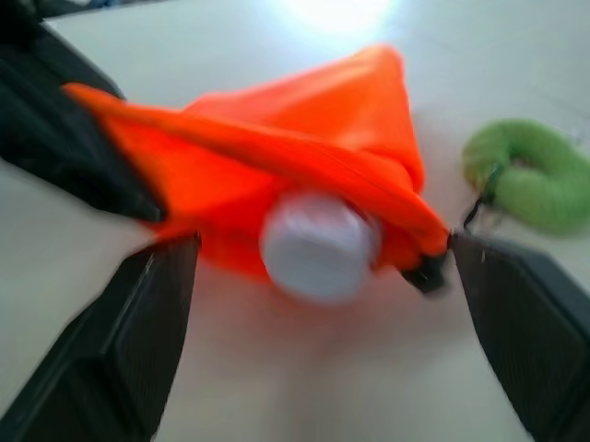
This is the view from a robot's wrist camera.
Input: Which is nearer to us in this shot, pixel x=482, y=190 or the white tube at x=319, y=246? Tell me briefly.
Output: The white tube at x=319, y=246.
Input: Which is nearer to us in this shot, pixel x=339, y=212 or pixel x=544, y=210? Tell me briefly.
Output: Pixel x=339, y=212.
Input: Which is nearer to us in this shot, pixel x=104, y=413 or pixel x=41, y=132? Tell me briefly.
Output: Pixel x=104, y=413.
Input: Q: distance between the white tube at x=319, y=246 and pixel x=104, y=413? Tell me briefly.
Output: Just about 5.7 centimeters.
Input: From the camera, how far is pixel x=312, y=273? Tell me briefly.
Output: The camera is 10.4 centimeters from pixel x=312, y=273.
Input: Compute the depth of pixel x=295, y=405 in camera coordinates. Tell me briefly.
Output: Estimated at 11.7 centimeters.
